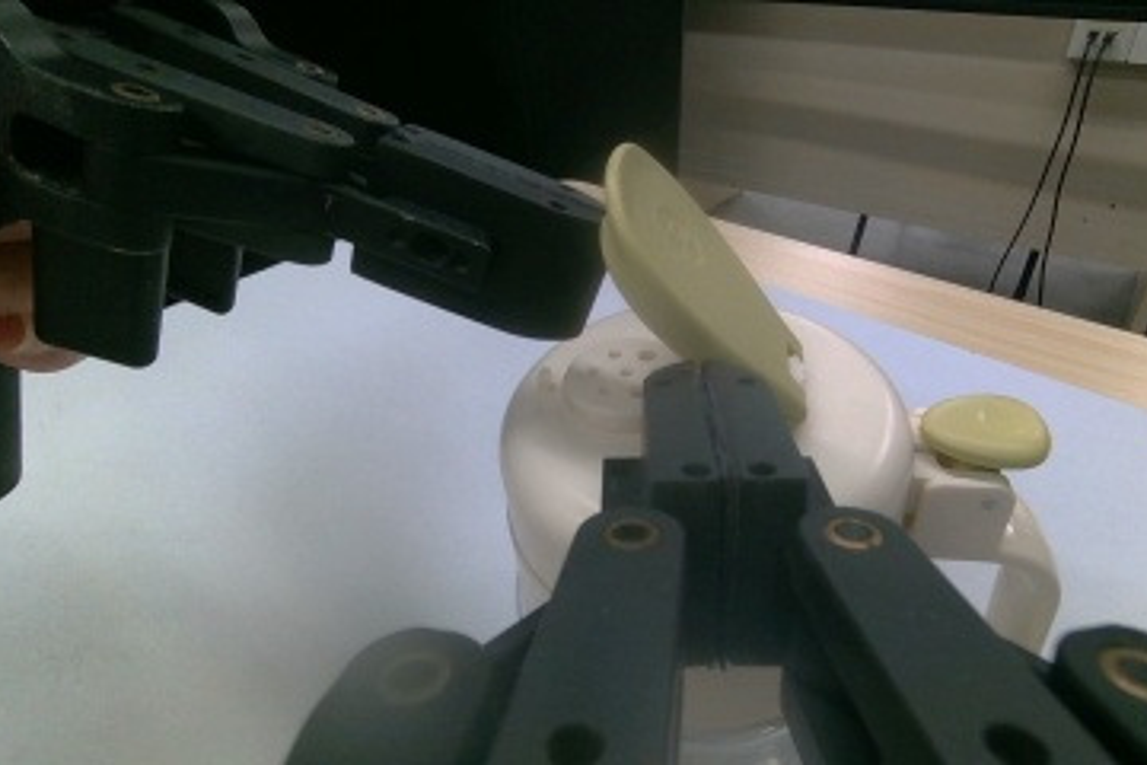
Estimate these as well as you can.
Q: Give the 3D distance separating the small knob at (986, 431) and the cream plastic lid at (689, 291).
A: 6.3 centimeters
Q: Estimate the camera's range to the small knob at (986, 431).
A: 12.4 centimeters
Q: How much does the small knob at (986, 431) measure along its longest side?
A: 2.1 centimeters
